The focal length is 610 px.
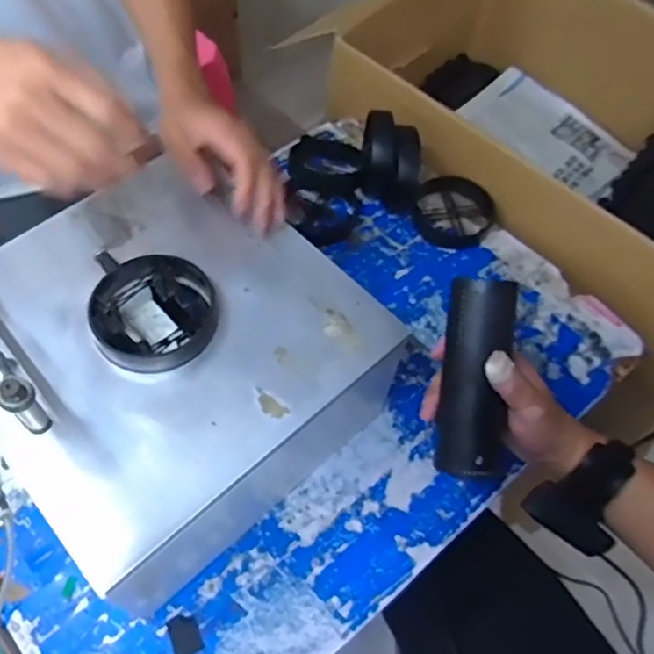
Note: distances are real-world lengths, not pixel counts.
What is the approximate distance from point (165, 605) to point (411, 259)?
0.465m

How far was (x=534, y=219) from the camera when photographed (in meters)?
0.774

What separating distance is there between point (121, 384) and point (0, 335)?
111 mm

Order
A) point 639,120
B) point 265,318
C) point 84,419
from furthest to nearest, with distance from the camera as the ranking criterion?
point 639,120
point 265,318
point 84,419

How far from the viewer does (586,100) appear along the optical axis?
1242mm

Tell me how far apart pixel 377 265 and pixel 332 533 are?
32.3 centimetres

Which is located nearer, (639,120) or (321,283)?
(321,283)

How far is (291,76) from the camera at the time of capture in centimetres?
185.3

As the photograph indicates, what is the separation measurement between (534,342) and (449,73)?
68.8 centimetres

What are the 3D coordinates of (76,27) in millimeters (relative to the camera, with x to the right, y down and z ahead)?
(-251, -300, 603)

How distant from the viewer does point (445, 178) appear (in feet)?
2.619

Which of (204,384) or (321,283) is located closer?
(204,384)

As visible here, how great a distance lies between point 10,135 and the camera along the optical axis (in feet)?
1.209

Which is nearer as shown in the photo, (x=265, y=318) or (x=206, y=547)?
(x=265, y=318)

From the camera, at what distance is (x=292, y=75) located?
6.069 ft

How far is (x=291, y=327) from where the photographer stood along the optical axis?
0.496 metres

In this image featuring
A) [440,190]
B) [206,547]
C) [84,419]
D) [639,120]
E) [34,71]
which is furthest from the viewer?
[639,120]

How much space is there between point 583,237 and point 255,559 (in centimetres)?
52.1

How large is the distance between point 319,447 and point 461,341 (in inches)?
7.53

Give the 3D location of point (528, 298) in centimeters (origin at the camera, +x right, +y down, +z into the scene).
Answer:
(23.5, -3.3, 72.8)

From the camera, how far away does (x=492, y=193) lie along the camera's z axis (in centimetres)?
79.2

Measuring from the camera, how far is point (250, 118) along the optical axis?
1.929 meters

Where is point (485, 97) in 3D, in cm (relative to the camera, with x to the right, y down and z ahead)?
(26.5, -38.6, 105.1)
